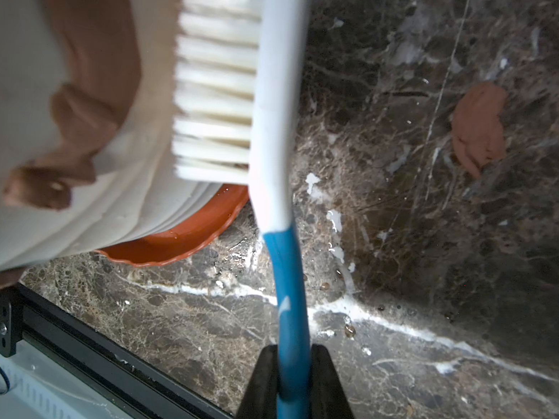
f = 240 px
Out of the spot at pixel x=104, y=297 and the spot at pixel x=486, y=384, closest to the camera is the spot at pixel x=486, y=384.
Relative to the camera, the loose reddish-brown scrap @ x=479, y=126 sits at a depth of 11 centimetres.
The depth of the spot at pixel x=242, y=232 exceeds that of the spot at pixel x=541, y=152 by 6 centimetres.
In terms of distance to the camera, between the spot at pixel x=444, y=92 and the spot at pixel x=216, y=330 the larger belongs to the spot at pixel x=216, y=330.
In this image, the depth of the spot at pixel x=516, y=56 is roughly 11 centimetres.
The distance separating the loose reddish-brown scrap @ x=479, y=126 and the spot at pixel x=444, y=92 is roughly 2 centimetres.
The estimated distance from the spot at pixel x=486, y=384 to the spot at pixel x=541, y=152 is 11 centimetres.
